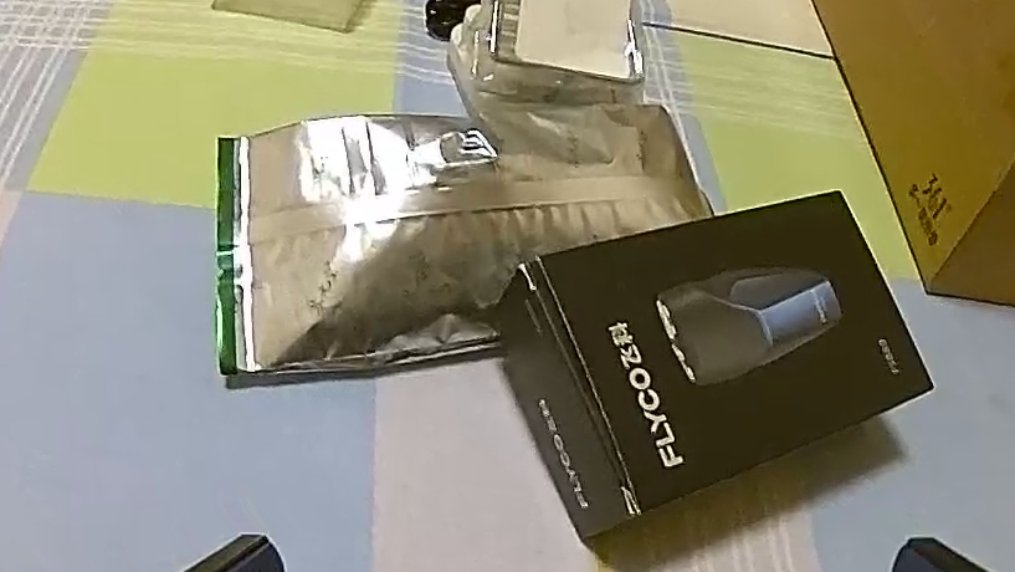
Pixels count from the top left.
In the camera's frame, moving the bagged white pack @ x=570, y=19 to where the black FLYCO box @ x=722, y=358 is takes 1.9 inches right, 5.4 inches down and 3.8 inches back.
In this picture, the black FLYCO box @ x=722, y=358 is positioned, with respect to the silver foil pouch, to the right.
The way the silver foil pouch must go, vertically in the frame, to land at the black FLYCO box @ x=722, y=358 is down.
